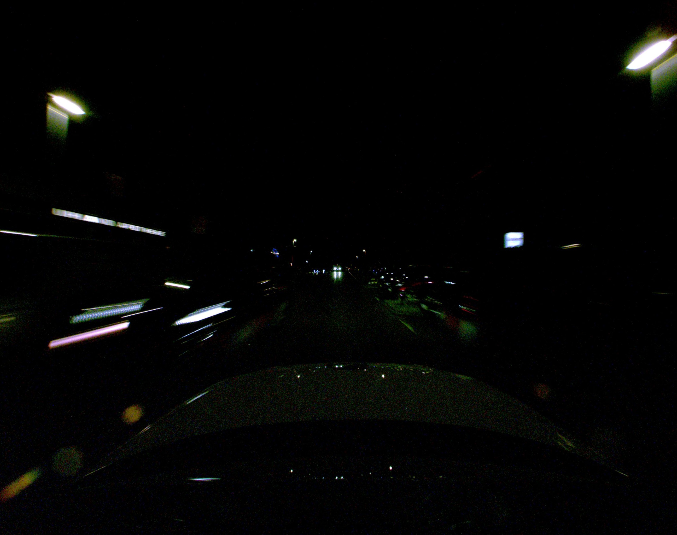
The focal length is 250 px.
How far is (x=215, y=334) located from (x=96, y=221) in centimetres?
1367

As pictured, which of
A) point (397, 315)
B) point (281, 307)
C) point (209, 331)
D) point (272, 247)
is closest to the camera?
point (209, 331)

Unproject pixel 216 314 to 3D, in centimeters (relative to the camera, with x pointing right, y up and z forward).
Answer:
(-176, -67, 352)

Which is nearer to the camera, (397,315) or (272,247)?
(397,315)

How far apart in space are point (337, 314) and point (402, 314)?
82.2 inches

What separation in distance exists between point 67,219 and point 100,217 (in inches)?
58.0

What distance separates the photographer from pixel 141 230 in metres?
15.0

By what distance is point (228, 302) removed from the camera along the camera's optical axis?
3.88 meters

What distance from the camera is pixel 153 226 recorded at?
15.9 m

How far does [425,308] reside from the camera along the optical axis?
22.2 ft

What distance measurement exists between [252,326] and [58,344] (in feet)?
8.02

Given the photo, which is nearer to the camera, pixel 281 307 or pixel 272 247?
pixel 281 307

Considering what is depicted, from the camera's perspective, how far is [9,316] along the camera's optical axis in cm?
289

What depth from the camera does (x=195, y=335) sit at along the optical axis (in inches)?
131

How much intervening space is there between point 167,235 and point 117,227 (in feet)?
12.5

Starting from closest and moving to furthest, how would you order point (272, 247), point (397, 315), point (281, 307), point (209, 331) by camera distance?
point (209, 331)
point (281, 307)
point (397, 315)
point (272, 247)

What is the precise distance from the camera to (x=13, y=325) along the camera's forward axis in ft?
9.52

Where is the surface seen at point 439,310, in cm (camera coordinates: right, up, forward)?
(197, -90, 518)

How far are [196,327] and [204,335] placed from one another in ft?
0.49

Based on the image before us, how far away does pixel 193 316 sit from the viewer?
346 centimetres

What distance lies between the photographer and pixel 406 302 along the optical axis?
983 centimetres

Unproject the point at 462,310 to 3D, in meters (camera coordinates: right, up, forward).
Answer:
(1.75, -0.64, 3.70)
